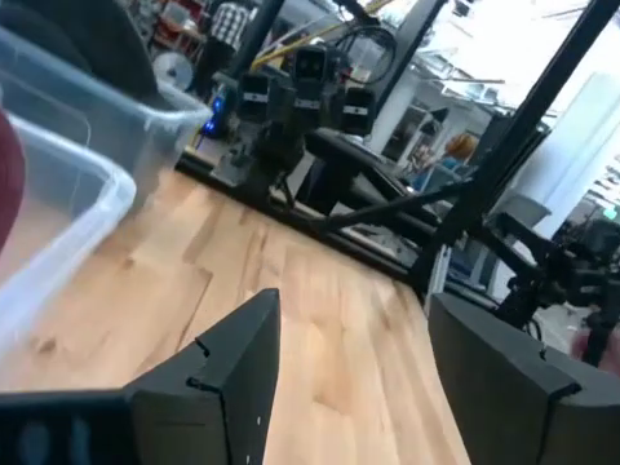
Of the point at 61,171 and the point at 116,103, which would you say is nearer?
the point at 61,171

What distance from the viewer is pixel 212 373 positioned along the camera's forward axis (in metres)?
0.062

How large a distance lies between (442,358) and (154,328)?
1.240ft

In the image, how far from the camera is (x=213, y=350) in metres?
0.070

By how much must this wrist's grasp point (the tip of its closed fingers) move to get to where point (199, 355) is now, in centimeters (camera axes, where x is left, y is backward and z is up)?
(3.1, 4.1, 0.0)

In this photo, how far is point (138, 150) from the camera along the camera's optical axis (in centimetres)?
48.9

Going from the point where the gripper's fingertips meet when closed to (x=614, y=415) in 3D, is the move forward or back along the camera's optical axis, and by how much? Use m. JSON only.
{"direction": "back", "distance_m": 0.059}

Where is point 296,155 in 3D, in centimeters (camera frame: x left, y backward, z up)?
(2.6, -81.5, 14.9)

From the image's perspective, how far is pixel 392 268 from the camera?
1.036m

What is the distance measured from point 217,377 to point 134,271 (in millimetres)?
475

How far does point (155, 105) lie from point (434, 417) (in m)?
0.541

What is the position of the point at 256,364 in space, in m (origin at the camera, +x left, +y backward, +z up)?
(0.009, -0.073, -0.023)

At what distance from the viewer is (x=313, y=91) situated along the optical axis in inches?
23.30

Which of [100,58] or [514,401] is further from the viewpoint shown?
[100,58]

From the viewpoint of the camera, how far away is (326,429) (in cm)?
41.6

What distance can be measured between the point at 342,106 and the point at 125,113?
0.913 feet

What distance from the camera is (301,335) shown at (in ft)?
1.845

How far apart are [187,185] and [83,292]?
0.504m

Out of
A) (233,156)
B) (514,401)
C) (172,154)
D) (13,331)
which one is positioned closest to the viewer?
(514,401)

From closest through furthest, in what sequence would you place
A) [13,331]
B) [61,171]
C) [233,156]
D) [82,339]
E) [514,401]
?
[514,401]
[13,331]
[61,171]
[82,339]
[233,156]

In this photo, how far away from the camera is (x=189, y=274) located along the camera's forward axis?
1.838 feet

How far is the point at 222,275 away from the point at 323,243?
431 mm

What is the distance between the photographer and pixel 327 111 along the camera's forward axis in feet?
1.868

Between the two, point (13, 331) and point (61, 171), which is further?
point (61, 171)

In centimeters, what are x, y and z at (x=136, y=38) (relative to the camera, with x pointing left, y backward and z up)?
(20.2, -49.2, 22.6)

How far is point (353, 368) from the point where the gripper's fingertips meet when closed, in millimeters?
474

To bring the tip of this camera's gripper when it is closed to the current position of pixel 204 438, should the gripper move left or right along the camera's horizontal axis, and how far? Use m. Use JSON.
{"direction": "left", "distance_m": 0.026}
